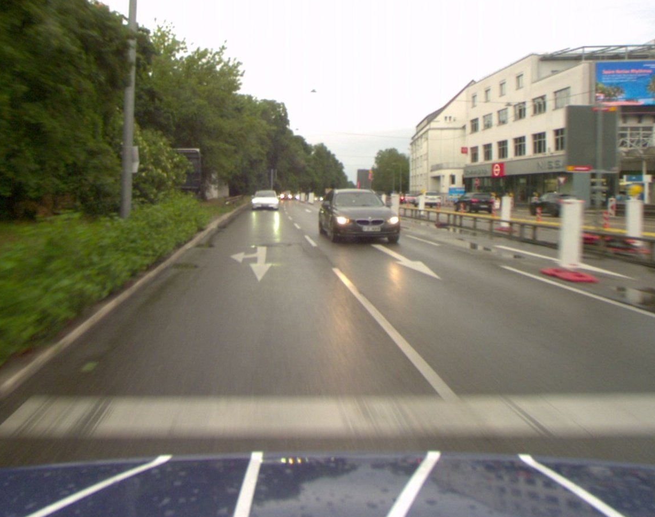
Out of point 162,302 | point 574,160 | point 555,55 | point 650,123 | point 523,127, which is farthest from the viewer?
point 523,127

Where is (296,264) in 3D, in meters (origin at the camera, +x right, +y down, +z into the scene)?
(-0.78, 0.10, 11.45)

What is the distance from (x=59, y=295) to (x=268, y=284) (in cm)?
412

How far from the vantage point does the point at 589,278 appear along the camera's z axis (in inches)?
395

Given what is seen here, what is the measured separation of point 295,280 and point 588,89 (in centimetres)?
4928

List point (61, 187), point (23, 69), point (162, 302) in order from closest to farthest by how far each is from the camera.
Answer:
point (162, 302), point (23, 69), point (61, 187)

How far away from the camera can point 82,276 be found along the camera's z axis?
696cm

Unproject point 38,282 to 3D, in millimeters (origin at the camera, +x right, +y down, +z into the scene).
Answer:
(-3210, 273, 5439)

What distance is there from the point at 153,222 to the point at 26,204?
6048mm

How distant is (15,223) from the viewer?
44.9 feet

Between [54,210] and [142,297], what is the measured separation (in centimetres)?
907

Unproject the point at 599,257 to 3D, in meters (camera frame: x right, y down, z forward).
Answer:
(5.56, -0.10, 11.96)

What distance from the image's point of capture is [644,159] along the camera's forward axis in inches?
1887

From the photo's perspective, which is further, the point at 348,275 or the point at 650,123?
the point at 650,123

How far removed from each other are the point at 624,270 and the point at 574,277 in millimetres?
2960

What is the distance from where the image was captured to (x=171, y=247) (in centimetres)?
1049

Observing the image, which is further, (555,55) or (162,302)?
(555,55)

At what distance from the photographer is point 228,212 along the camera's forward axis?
30.2 meters

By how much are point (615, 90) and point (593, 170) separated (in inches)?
1661

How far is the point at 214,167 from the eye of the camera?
111 ft

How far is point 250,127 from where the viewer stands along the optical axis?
36762 mm

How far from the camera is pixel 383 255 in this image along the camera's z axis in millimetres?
12667

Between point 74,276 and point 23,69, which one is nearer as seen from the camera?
point 74,276
